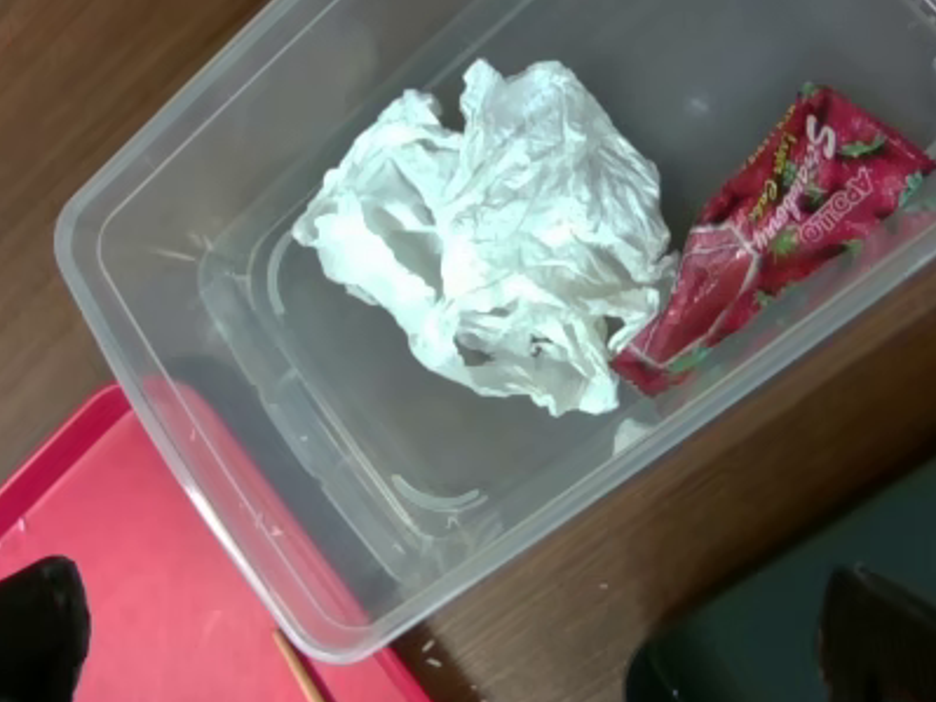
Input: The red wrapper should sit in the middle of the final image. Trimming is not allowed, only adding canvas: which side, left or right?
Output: right
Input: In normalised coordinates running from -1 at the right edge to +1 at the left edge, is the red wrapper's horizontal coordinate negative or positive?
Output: negative
